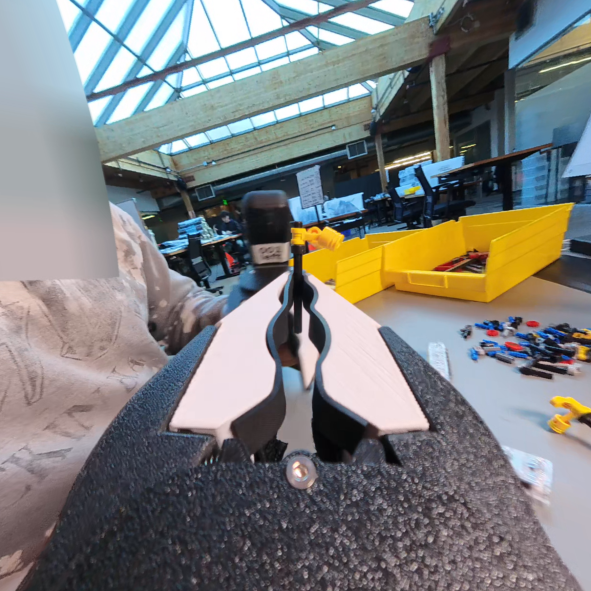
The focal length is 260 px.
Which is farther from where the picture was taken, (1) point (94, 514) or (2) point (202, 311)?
(2) point (202, 311)

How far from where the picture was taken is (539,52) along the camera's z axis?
13.540ft

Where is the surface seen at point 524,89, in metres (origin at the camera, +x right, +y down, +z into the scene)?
(3.872, -3.470, 4.496)

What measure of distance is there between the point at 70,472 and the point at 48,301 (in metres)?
0.135

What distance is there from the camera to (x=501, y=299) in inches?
16.57

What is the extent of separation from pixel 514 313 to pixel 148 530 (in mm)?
469

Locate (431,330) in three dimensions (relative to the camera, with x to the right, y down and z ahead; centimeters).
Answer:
(20.1, 5.3, 38.3)

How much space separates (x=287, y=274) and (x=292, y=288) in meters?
0.010

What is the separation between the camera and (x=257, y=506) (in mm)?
46

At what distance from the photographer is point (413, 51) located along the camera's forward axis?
4.435 metres

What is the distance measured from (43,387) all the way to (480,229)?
803mm

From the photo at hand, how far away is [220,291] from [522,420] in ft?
13.889

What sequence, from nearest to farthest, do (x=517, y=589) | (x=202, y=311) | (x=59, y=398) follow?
1. (x=517, y=589)
2. (x=59, y=398)
3. (x=202, y=311)

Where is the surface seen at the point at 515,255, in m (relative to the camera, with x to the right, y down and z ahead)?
(0.354, -0.064, 0.420)

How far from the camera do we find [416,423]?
63 millimetres

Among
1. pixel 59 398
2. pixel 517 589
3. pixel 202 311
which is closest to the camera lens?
pixel 517 589

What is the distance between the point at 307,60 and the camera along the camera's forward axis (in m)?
4.585

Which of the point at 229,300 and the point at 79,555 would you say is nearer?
the point at 79,555

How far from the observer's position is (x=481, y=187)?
15.041ft

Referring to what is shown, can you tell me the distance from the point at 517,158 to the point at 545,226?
315.8 centimetres

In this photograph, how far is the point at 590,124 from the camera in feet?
0.959

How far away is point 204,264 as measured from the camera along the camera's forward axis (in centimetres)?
429.1

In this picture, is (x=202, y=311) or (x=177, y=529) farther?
(x=202, y=311)
